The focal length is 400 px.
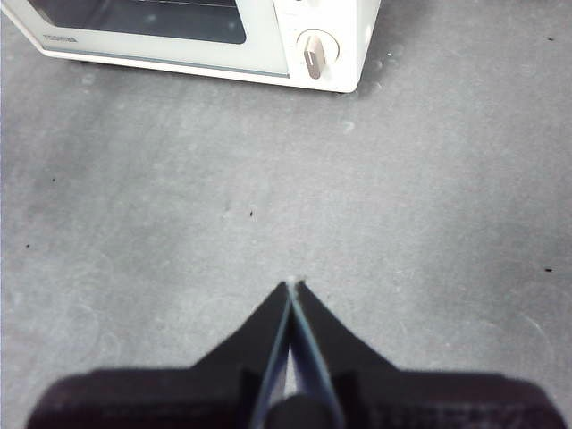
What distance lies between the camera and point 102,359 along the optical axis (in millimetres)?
335

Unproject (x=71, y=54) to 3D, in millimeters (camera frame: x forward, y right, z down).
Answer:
(452, -247, -178)

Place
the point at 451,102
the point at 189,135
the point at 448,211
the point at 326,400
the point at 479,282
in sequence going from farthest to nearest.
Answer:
1. the point at 189,135
2. the point at 451,102
3. the point at 448,211
4. the point at 479,282
5. the point at 326,400

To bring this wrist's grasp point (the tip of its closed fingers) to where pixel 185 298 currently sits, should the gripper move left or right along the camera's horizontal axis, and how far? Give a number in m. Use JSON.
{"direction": "left", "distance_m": 0.093}

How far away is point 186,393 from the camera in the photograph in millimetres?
53

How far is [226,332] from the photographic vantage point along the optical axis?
332 millimetres

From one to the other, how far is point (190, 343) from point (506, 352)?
0.796 ft

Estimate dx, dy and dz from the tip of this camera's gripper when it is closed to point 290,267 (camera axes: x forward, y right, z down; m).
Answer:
(0.213, -0.002, 0.021)

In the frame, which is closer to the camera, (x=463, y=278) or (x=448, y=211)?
(x=463, y=278)

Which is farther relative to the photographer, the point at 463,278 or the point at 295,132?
the point at 295,132

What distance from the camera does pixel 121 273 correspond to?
0.365 m

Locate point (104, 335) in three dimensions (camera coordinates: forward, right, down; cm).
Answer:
(34.4, -16.0, 10.4)

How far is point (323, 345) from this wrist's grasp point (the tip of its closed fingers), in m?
0.046

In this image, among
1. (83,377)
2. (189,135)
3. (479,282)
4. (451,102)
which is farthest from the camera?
(189,135)

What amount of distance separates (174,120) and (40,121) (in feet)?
0.524

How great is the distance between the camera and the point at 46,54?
0.463 meters

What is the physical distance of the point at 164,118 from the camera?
0.435 meters

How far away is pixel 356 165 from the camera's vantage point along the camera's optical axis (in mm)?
379

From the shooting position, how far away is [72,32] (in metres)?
0.423

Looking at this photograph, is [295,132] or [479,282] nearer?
[479,282]

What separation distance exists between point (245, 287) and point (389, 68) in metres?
0.269

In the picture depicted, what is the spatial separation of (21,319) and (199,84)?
0.950 ft

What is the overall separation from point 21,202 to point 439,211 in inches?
16.12

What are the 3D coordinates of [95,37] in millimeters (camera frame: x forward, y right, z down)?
(419, -205, -183)

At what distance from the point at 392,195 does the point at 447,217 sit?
0.050m

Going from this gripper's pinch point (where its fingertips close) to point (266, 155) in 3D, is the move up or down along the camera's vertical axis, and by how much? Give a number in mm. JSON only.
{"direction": "up", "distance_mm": 83}

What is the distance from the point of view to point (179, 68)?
1.376 ft
